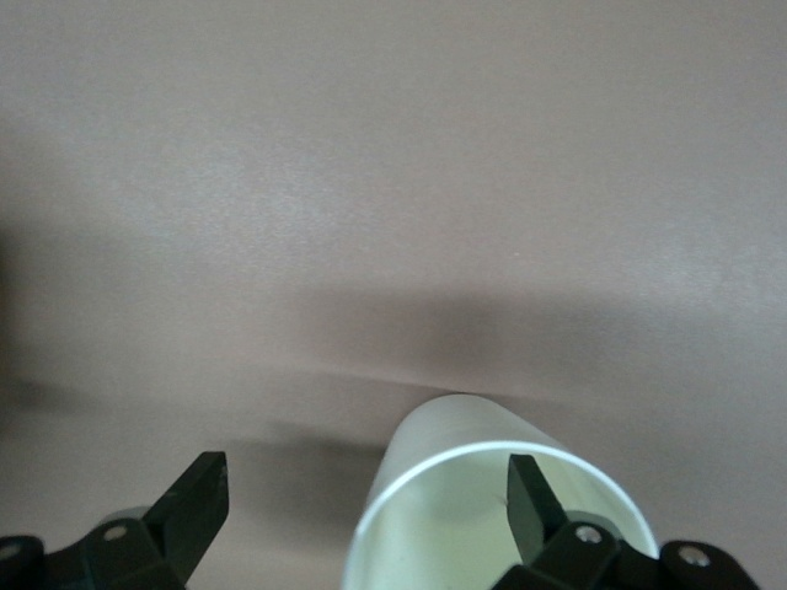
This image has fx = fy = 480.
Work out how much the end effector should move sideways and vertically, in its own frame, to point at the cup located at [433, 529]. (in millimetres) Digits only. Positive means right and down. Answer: (25, 32)
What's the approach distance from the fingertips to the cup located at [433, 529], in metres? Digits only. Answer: 0.024
